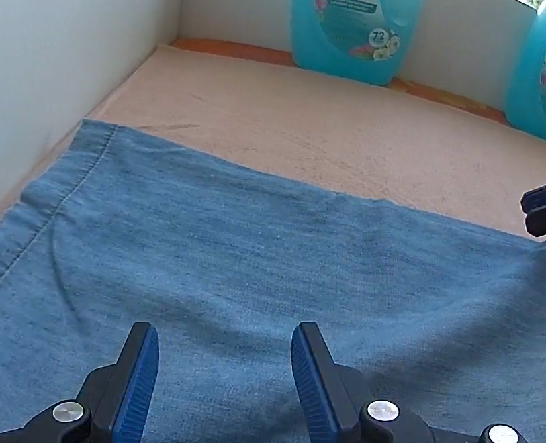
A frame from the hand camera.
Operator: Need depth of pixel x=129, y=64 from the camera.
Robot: 40.0cm
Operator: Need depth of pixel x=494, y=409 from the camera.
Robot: 16.1cm
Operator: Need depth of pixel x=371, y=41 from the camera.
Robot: 47.5cm
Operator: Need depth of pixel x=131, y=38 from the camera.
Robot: 38.5cm
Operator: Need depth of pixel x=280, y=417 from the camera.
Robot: 14.5cm
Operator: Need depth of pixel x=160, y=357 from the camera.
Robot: 16.1cm
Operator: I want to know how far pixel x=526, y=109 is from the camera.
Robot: 51.0cm
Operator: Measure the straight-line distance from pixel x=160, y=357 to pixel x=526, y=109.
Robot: 59.0cm
